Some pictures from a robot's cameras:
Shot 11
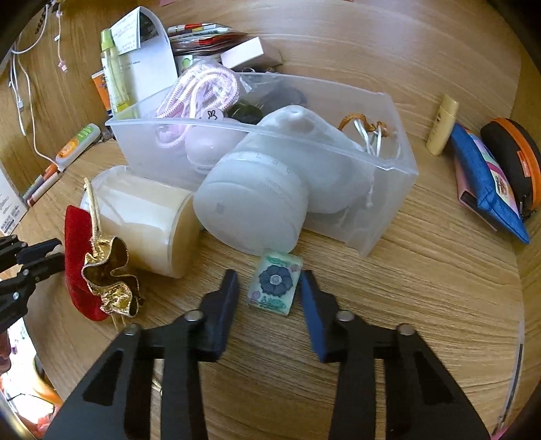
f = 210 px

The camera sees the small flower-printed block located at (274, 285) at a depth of 4.5 in.
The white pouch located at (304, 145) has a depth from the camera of 3.7 in.
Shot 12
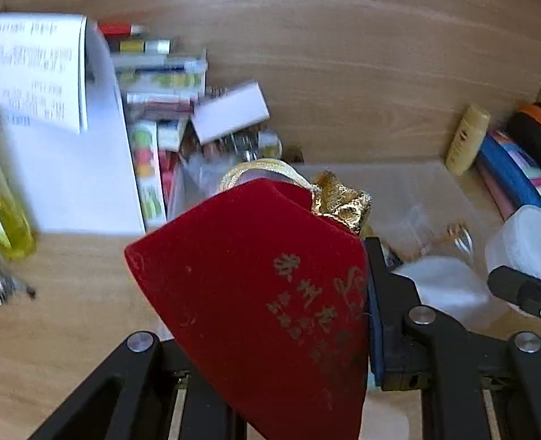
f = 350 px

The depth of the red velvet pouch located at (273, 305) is 3.0 in.
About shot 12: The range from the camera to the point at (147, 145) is 11.0 in.
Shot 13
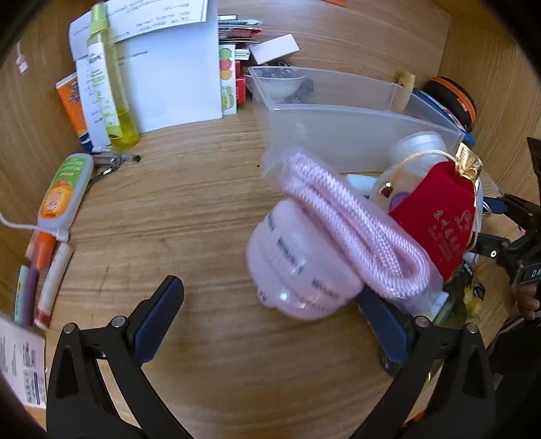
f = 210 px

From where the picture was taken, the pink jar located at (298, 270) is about 3.5 in away.
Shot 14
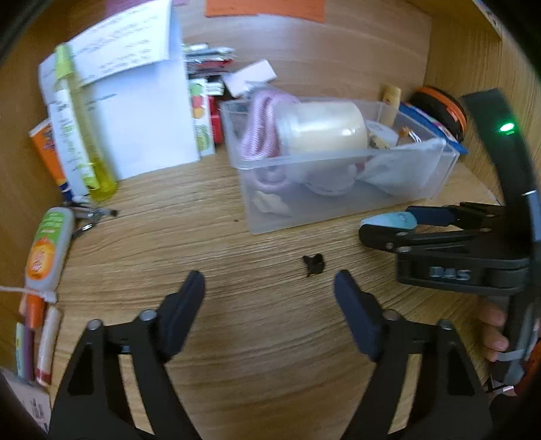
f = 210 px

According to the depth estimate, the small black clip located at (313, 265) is 6.1 in from the camera.
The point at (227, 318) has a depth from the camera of 5.1 in.
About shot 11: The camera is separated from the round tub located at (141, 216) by 3.7 in.
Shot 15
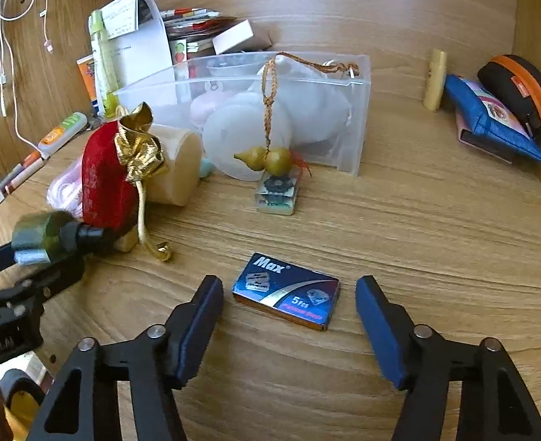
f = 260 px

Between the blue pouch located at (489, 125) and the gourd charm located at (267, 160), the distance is 9.2 in.
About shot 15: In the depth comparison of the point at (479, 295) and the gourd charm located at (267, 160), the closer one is the point at (479, 295).
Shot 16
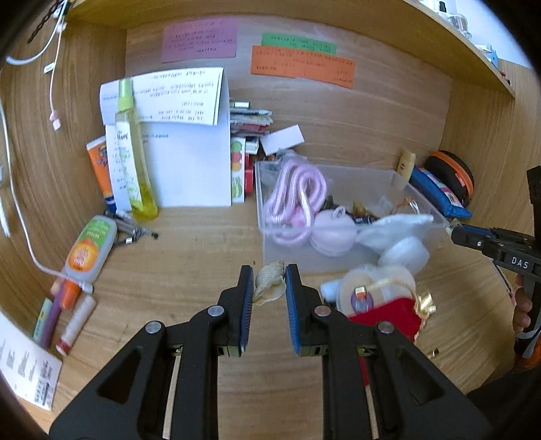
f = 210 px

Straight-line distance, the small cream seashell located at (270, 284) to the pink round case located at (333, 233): 4.0 in.
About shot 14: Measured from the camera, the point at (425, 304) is 5.1 in away.
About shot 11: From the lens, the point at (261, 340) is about 4.2 in away.
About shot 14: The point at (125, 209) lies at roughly 7.8 in from the camera.
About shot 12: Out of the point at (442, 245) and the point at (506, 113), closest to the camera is the point at (442, 245).
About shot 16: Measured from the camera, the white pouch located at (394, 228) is 8.3 in away.
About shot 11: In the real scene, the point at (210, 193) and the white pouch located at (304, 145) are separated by 2.2 in, point to point.
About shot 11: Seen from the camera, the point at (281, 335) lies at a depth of 4.3 in.
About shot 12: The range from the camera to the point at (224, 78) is 13.9 in.
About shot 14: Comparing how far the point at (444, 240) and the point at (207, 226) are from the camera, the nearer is the point at (444, 240).
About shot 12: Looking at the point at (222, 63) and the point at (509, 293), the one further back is the point at (222, 63).
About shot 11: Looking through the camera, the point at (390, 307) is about 4.5 in away.
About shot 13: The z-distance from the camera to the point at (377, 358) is 3.8 in.
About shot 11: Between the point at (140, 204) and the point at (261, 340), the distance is 3.9 in.
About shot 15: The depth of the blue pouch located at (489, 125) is 7.0 in.
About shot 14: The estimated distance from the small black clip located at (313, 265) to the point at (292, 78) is 13.3 in.
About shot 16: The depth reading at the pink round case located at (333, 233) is 7.7 in.
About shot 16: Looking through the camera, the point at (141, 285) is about 7.8 in away.
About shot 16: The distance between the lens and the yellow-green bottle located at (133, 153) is 8.9 in.
